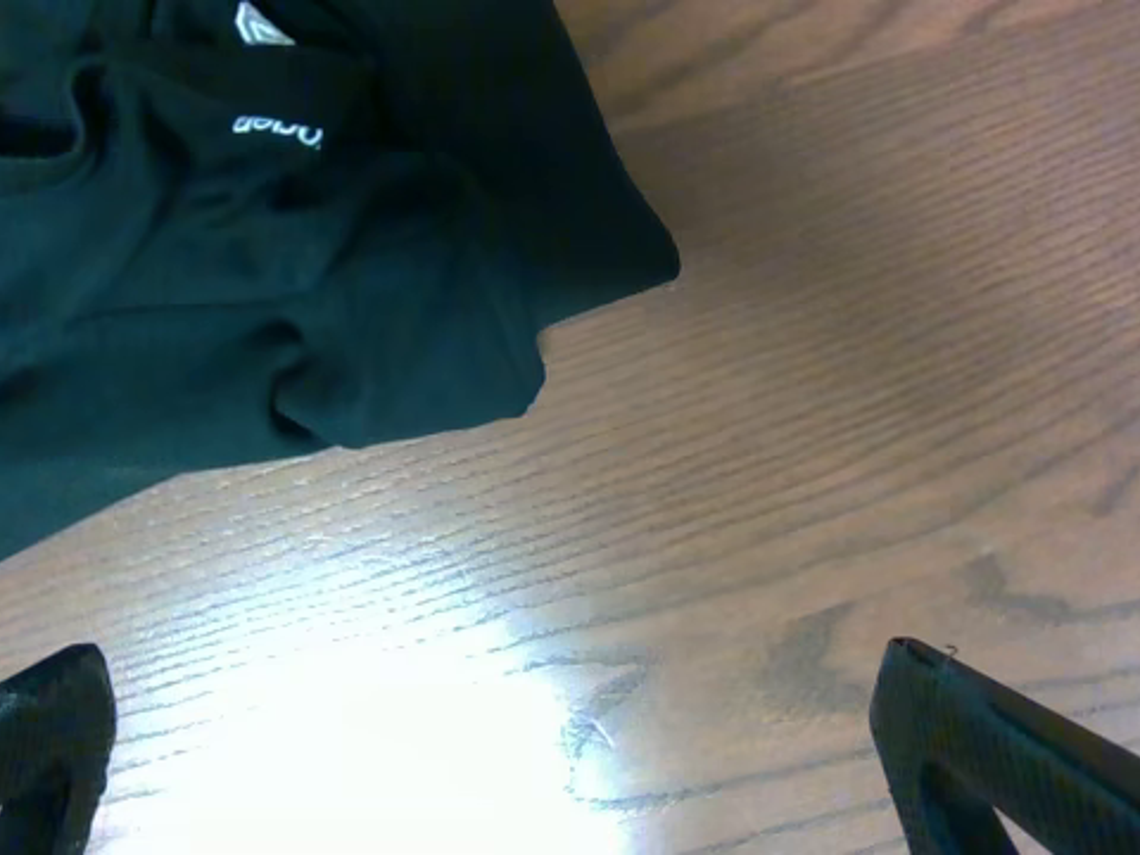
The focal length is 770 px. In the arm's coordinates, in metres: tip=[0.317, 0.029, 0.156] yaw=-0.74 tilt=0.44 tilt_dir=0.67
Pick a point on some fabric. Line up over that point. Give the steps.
Fabric: at (143, 250)
Going straight down, the gripper lands at: (451, 528)
Offset right in the image ≈ -0.091 m
Offset up in the image ≈ 0.085 m
Image right, in the arm's axes = (cos(yaw), sin(yaw)) = (cos(-0.74), sin(-0.74)) = (0.738, -0.674)
Image up, in the arm's axes = (-sin(yaw), cos(yaw)) = (0.674, 0.738)
Move = offset right × image right + offset up × image up = -0.091 × (0.738, -0.674) + 0.085 × (0.674, 0.738) = (-0.010, 0.124) m
New position = tip + move = (0.317, 0.029) + (-0.010, 0.124) = (0.307, 0.153) m
Distance to move = √((-0.010)² + 0.124²) = 0.124 m
Already lined up (within 0.02 m)? 0.124 ≥ 0.02, so no
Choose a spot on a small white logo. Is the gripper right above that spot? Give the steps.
Small white logo: at (248, 122)
Going straight down, the gripper lands at: (451, 528)
Offset right in the image ≈ -0.060 m
Offset up in the image ≈ 0.120 m
Image right, in the arm's axes = (cos(yaw), sin(yaw)) = (cos(-0.74), sin(-0.74)) = (0.738, -0.674)
Image up, in the arm's axes = (-sin(yaw), cos(yaw)) = (0.674, 0.738)
Move = offset right × image right + offset up × image up = -0.060 × (0.738, -0.674) + 0.120 × (0.674, 0.738) = (0.037, 0.129) m
New position = tip + move = (0.317, 0.029) + (0.037, 0.129) = (0.354, 0.158) m
Distance to move = √(0.037² + 0.129²) = 0.134 m
Lined up (within 0.02 m)? 0.134 ≥ 0.02, so no
